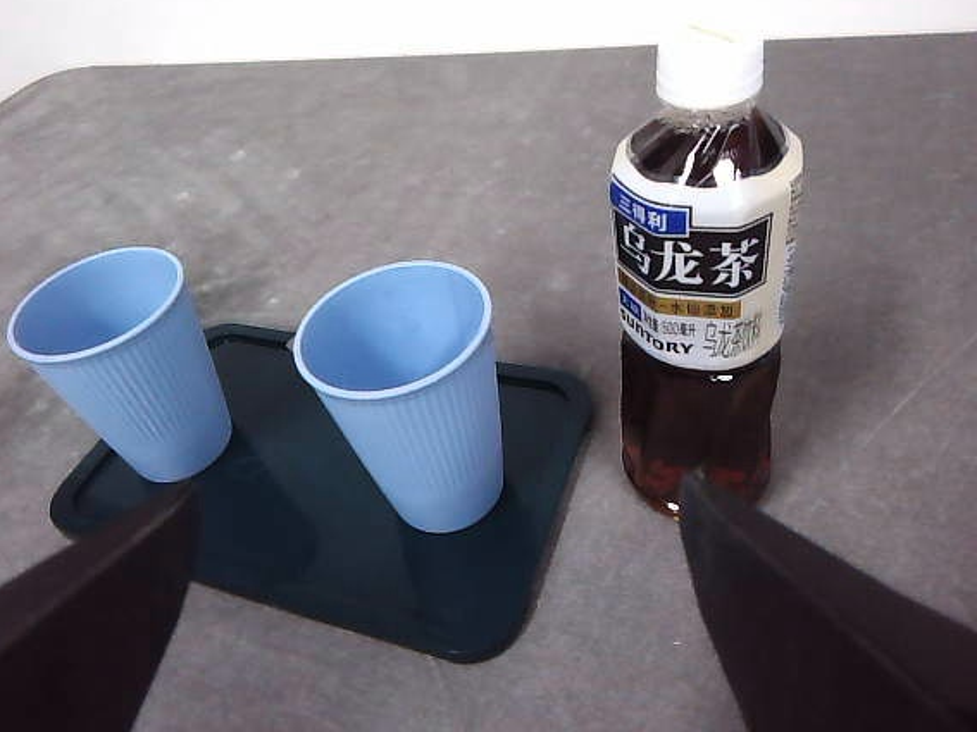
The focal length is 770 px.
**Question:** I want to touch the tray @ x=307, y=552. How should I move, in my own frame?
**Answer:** 62 mm left / 163 mm down / 196 mm forward

